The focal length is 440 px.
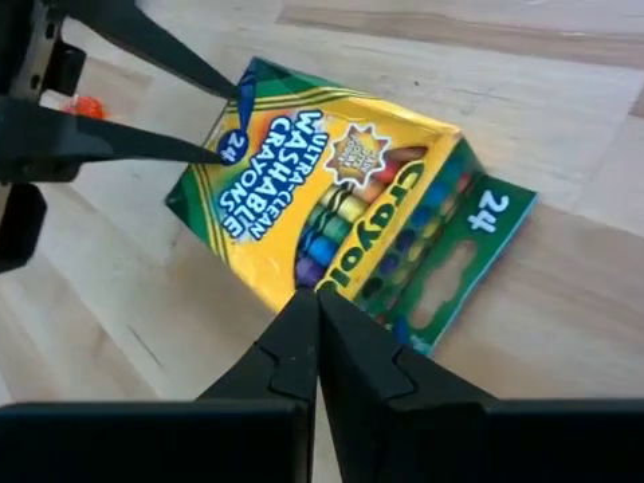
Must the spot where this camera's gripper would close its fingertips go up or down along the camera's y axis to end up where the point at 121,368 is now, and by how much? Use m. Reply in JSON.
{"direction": "down", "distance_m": 0.044}

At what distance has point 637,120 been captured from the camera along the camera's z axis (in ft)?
0.407

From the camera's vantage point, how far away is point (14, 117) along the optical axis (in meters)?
0.141

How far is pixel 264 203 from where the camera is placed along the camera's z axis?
5.98 inches

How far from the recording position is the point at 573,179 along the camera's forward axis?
12.8cm

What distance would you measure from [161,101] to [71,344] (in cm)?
14.7

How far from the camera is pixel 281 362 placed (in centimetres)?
6.8

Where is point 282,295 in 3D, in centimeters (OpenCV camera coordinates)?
(-1.3, 1.7, 13.6)

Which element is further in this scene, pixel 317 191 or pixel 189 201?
pixel 189 201

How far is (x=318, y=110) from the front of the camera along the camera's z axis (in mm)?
152

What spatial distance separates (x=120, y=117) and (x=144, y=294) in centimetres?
12.8

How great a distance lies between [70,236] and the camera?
0.857 feet

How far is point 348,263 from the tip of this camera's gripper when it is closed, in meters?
0.023

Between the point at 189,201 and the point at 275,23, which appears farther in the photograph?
the point at 275,23

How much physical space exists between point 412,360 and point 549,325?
0.068 m

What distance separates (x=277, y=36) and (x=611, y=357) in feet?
0.606

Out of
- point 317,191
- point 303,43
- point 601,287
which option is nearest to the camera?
point 601,287

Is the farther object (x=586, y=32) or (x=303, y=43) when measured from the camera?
(x=303, y=43)

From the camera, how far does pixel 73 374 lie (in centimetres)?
22.1

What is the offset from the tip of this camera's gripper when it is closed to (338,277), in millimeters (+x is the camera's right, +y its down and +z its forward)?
(4, -8, 18)

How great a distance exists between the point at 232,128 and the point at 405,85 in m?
0.068

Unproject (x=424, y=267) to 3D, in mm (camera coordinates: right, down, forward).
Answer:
(31, 8, 140)

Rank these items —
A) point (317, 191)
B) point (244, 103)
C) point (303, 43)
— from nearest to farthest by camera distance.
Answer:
point (317, 191), point (244, 103), point (303, 43)

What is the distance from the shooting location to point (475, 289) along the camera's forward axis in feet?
0.436

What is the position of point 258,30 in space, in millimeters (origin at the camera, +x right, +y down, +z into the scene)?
(-33, -108, 219)

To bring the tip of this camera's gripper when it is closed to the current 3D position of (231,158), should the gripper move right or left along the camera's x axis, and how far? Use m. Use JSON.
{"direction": "left", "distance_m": 0.036}

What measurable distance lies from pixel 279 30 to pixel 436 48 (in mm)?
85
